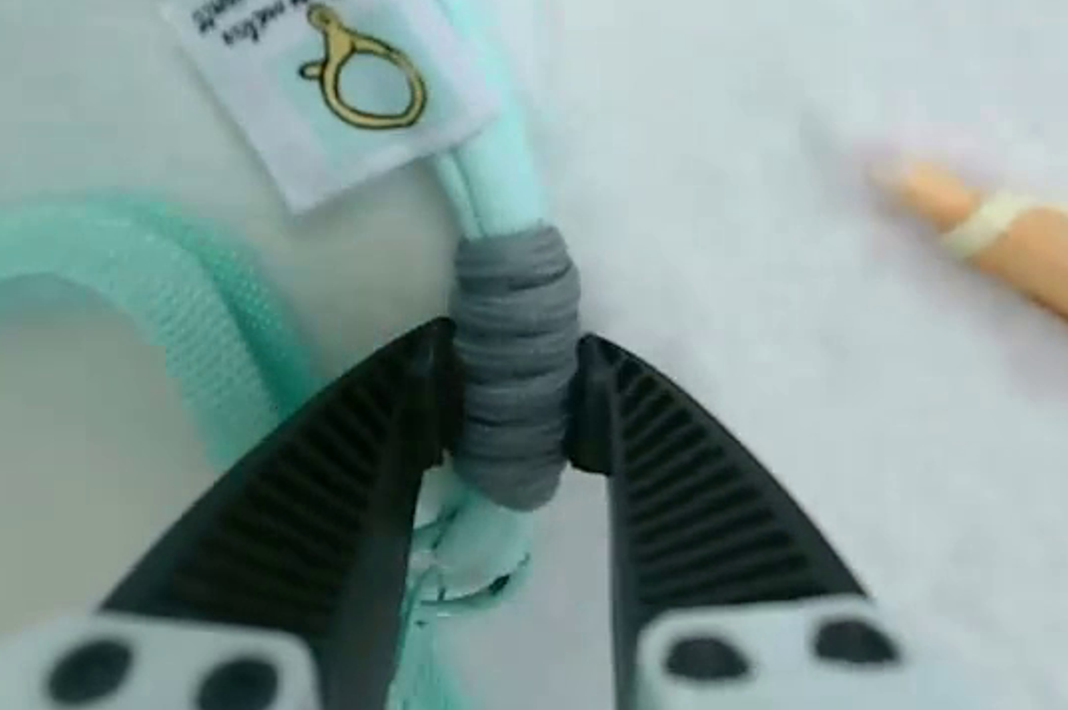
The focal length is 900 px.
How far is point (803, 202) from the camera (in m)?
0.137
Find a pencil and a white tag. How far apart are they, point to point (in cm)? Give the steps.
Pencil: at (1053, 272), depth ≈ 13.0 cm
White tag: at (330, 50), depth ≈ 12.6 cm
Difference across the image ≈ 10.8 cm
Depth difference = 13.0 − 12.6 = 0.4 cm
Straight-line distance = √(difference across the image² + depth difference²) = √(10.8² + 0.4²) = 10.8 cm
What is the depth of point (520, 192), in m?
0.128
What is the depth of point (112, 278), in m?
0.132
